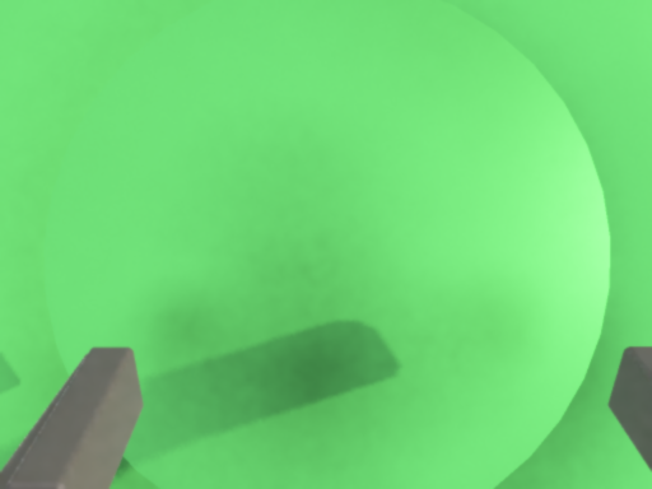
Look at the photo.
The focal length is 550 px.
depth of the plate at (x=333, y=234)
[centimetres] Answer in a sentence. The plate at (x=333, y=234) appears at a camera distance of 12.7 cm.
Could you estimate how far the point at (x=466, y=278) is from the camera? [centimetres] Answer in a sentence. The point at (x=466, y=278) is at a depth of 12.9 cm.
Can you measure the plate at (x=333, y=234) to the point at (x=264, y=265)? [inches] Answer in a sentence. A string stretched from the plate at (x=333, y=234) to the point at (x=264, y=265) would measure 0.7 in.
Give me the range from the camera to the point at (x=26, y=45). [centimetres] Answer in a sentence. The distance between the lens and the point at (x=26, y=45) is 11.5 cm.
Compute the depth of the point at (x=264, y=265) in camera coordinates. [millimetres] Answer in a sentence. In camera coordinates, the point at (x=264, y=265) has a depth of 126 mm.
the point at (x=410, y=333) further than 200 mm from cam No
